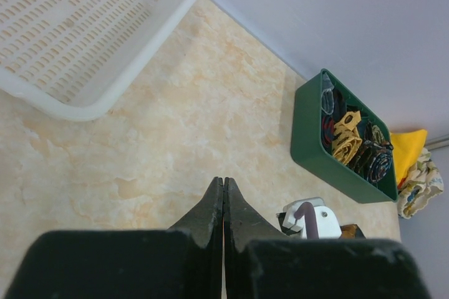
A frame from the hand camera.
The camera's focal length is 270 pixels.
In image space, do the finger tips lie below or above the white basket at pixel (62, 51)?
below
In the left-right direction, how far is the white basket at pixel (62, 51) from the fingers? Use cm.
left: 21.5
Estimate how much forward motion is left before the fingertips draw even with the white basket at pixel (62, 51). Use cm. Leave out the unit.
24.6
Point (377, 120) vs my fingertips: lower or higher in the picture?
higher
